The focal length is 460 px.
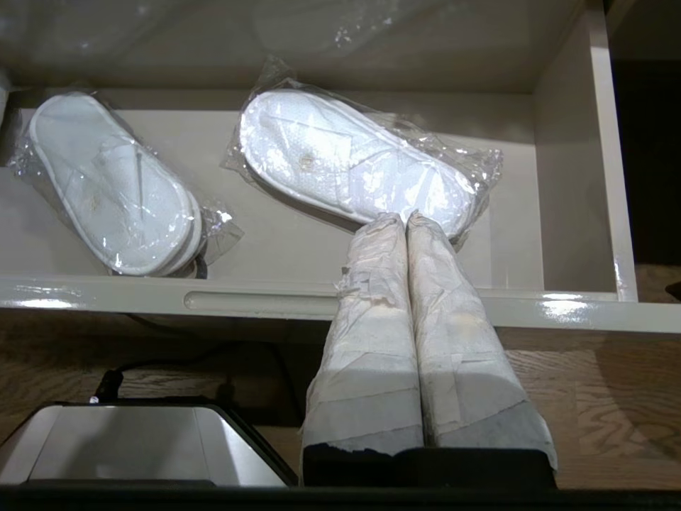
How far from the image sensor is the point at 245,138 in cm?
51.8

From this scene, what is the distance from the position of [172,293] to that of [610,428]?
0.815m

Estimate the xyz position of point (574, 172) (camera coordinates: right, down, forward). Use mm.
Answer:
(220, -78, 415)

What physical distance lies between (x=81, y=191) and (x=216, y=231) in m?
0.149

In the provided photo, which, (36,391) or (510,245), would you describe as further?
(36,391)

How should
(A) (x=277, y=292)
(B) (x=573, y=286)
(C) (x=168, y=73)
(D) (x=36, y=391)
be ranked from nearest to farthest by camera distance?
(A) (x=277, y=292) < (B) (x=573, y=286) < (C) (x=168, y=73) < (D) (x=36, y=391)

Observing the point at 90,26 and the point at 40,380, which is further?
the point at 40,380

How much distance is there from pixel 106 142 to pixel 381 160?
30.4 centimetres

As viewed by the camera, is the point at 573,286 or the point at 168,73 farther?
the point at 168,73

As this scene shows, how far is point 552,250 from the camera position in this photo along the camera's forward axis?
1.525ft

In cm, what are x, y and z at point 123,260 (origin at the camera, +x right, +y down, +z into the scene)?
(-22.1, 0.5, 47.9)

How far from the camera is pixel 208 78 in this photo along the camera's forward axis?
0.554 meters

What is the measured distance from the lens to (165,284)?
0.298m

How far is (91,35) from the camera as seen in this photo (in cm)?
49.0

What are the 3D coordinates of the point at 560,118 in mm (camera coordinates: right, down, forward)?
(225, -139, 453)

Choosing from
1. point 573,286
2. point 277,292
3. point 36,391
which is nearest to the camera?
point 277,292

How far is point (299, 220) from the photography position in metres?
0.521

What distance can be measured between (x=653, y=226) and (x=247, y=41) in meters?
0.833

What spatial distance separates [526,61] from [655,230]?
1.946 feet

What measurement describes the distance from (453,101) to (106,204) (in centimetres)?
40.9

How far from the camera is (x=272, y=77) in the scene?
52.5 centimetres

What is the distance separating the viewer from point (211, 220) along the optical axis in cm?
51.1

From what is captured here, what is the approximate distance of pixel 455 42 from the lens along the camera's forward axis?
0.466 meters
